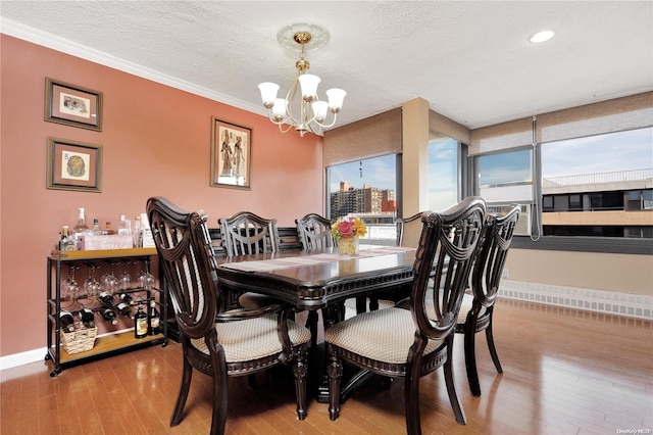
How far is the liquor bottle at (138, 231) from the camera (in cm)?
263.3
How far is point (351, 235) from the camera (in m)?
2.260
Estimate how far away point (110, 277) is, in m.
2.566
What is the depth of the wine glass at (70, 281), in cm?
242.0
